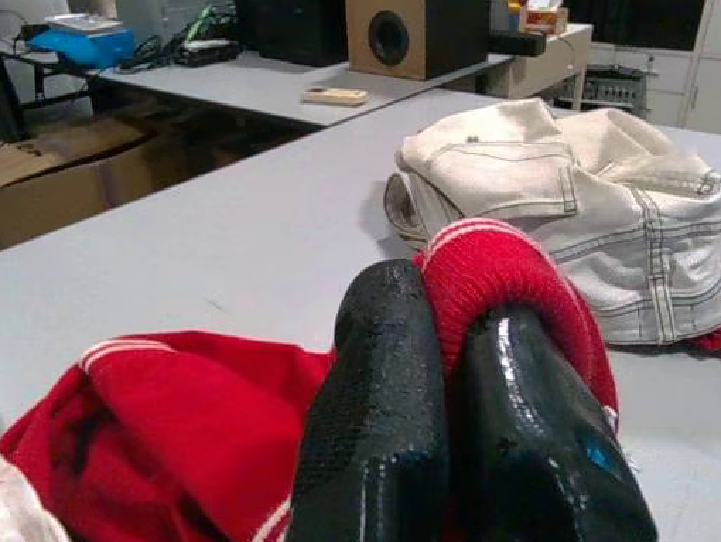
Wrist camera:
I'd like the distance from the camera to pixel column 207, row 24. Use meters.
1.430
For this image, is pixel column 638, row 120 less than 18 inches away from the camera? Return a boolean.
False
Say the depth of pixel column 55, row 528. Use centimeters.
22.6
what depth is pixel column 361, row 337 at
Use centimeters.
7.1
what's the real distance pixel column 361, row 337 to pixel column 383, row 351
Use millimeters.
6
